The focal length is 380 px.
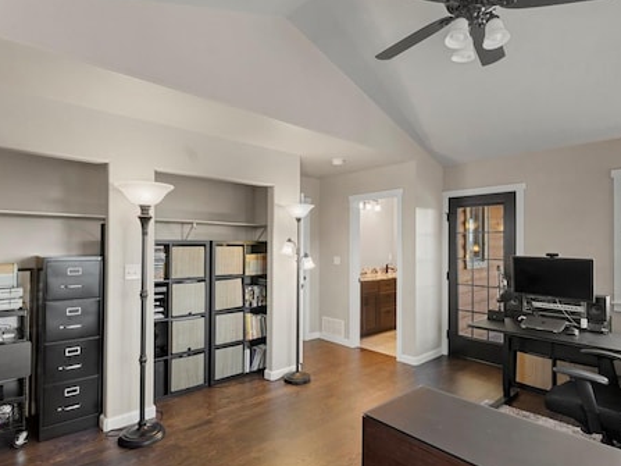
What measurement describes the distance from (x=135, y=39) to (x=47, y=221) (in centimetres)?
180

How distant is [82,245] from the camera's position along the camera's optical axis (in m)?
3.43

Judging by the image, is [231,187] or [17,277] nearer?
[17,277]

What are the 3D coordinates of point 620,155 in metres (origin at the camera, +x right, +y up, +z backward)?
(3.04, 0.75, -3.66)

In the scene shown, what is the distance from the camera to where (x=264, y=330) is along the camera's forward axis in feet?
13.9

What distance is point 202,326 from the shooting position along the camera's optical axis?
3.77 m

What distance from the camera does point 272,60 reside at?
302 centimetres

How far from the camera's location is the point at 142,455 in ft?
8.58

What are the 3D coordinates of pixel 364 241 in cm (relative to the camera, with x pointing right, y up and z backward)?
(100, -16, -685)

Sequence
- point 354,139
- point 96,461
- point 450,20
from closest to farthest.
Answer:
point 450,20 < point 96,461 < point 354,139

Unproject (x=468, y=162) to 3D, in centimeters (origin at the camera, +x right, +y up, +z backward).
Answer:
(204, 90, -484)

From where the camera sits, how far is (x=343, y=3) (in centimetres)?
284

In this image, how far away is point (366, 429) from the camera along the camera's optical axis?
1.44 meters

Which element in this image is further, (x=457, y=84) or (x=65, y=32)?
(x=457, y=84)

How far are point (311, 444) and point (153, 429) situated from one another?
1.23 m

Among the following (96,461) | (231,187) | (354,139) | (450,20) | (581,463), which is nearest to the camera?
(581,463)

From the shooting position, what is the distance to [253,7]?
2.78 metres

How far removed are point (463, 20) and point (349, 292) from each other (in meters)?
3.87

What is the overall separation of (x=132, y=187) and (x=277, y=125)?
126cm

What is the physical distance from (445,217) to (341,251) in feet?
4.98

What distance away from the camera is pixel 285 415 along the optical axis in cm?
321

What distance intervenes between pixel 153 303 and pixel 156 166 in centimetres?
120

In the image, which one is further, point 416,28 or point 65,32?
point 416,28
